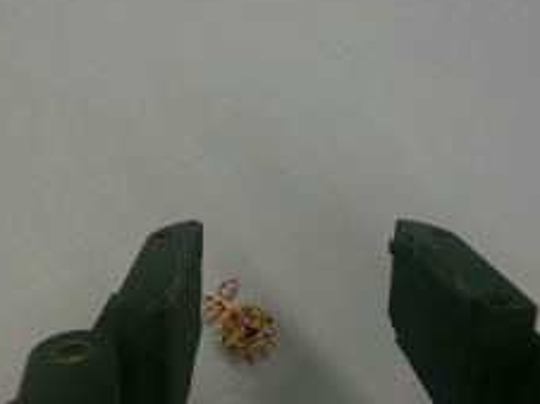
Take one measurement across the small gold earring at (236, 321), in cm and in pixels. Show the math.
True span ~ 2.0 cm
Endpoints: (209, 294), (263, 348)
Apparent span = sqrt((263 - 209)**2 + (348 - 294)**2) = 76 px
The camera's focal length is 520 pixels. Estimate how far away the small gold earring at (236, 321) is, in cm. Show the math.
Depth = focal length * true span / apparent span = 520 * 2.0 / 76 = 13.7 cm
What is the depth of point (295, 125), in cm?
16.8
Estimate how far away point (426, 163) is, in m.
0.163
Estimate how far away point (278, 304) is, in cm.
14.2
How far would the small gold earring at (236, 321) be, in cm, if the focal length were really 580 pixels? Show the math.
Depth = focal length * true span / apparent span = 580 * 2.0 / 76 = 15.3 cm
